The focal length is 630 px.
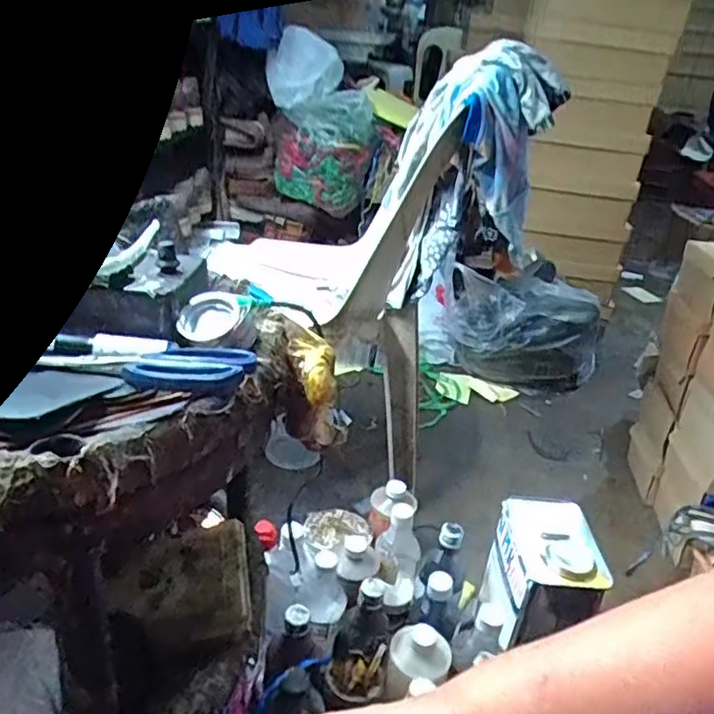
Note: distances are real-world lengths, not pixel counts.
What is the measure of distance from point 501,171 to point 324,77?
995 millimetres

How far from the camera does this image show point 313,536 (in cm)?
97.2

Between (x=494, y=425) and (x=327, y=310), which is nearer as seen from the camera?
(x=327, y=310)

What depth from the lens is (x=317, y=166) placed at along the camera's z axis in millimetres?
1696

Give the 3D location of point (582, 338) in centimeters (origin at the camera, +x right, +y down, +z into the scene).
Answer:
(57.1, -4.8, 159.8)

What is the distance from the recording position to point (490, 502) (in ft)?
4.096

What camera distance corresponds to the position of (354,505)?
45.60 inches

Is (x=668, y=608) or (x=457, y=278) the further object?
(x=457, y=278)

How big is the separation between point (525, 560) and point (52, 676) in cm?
53.6

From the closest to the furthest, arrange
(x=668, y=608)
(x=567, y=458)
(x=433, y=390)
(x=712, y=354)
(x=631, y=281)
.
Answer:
1. (x=668, y=608)
2. (x=712, y=354)
3. (x=567, y=458)
4. (x=433, y=390)
5. (x=631, y=281)

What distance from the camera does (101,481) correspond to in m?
0.352

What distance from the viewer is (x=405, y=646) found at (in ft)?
2.444

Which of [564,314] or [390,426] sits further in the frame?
[564,314]

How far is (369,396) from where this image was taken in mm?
1615

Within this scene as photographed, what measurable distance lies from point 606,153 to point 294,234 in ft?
2.871

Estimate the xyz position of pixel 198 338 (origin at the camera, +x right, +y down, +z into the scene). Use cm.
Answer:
(-12.0, -1.4, 47.7)

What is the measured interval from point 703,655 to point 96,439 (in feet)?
1.052

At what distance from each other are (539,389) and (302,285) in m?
0.754

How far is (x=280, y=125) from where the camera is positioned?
5.722 ft

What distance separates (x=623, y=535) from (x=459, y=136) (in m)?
0.814

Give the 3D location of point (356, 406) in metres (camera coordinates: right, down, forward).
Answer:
(-0.001, 0.128, 1.630)

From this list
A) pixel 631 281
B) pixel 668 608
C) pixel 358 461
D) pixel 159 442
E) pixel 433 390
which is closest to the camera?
pixel 668 608

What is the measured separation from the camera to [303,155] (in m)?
1.686
